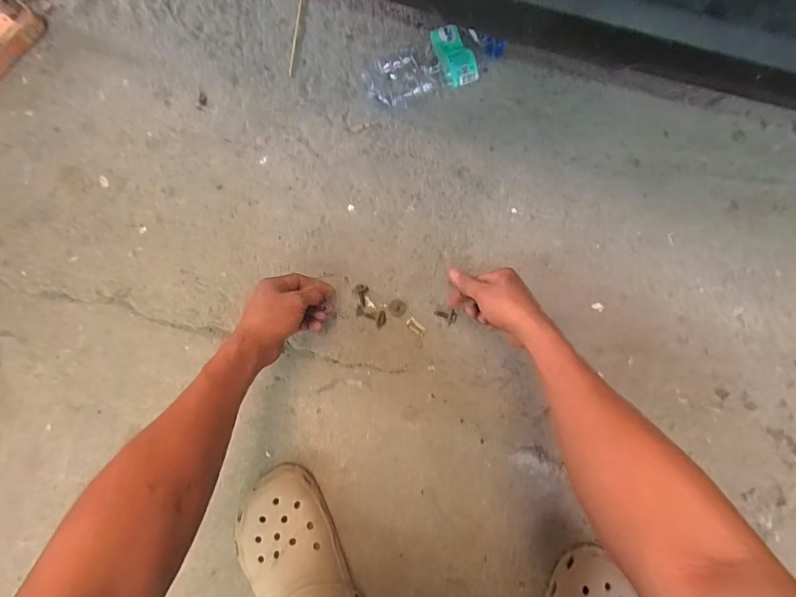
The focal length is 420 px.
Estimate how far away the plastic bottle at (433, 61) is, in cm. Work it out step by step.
Edge pixels: (366, 91), (505, 41)
Physical span ~ 21.5 cm
Span in pixels = sqrt((505 - 366)**2 + (91 - 41)**2) = 148 px
Distance = focal length * physical span / span in pixels = 420 * 21.5 / 148 = 61.0 cm
